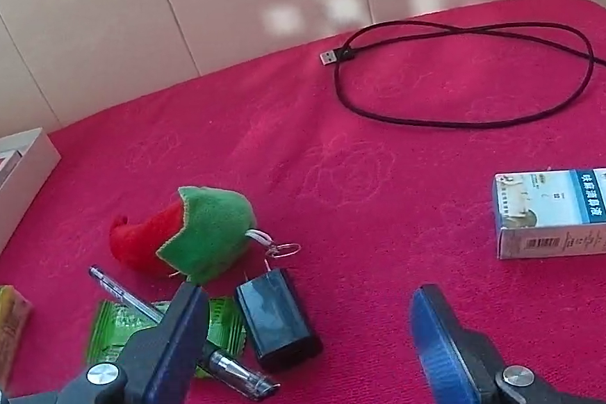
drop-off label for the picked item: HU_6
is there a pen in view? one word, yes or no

Yes

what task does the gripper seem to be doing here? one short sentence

The open gripper seems to be reaching in to pick up something from the cluttered tabletop.

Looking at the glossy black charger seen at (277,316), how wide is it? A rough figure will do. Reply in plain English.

A gripper closing on the glossy black charger seen at (277,316) needs an opening of about 28mm.

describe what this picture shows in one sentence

An open gripper hovers over a bright pink cloth holding a red and green plush toy, a pen, a green packet, a black plug adapter, a black USB cable and a few boxes.

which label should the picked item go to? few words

HU_6

